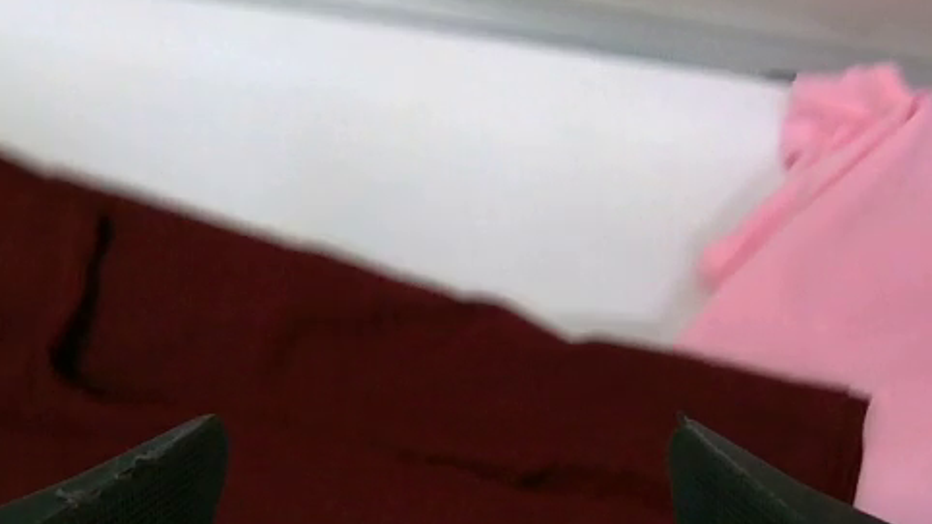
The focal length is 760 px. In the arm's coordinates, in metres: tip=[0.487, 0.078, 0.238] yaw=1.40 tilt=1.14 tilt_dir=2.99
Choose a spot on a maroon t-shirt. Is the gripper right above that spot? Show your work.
Maroon t-shirt: pixel (418, 519)
Where the gripper would land: (485, 501)
Error right in the image ≈ -0.031 m
Error up in the image ≈ -0.007 m
Image right, in the arm's axes = (cos(yaw), sin(yaw)) = (cos(1.40), sin(1.40)) = (0.170, 0.985)
Image up, in the arm's axes = (-sin(yaw), cos(yaw)) = (-0.985, 0.170)
Move = error right · image right + error up · image up = -0.031 · (0.170, 0.985) + (-0.007) · (-0.985, 0.170) = (0.002, -0.032) m
Target = tip + move = (0.487, 0.078) + (0.002, -0.032) = (0.489, 0.046) m
Distance to move = √(0.002² + (-0.032)²) = 0.032 m
Lined up (within 0.02 m)? 0.032 ≥ 0.02, so no
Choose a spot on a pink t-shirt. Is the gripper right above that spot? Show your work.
Pink t-shirt: pixel (921, 345)
Where the gripper would land: (485, 501)
Error right in the image ≈ 0.203 m
Error up in the image ≈ 0.070 m
Image right, in the arm's axes = (cos(yaw), sin(yaw)) = (cos(1.40), sin(1.40)) = (0.170, 0.985)
Image up, in the arm's axes = (-sin(yaw), cos(yaw)) = (-0.985, 0.170)
Move = error right · image right + error up · image up = 0.203 · (0.170, 0.985) + 0.070 · (-0.985, 0.170) = (-0.034, 0.212) m
Target = tip + move = (0.487, 0.078) + (-0.034, 0.212) = (0.453, 0.290) m
Distance to move = √((-0.034)² + 0.212²) = 0.215 m
Lined up (within 0.02 m)? 0.215 ≥ 0.02, so no
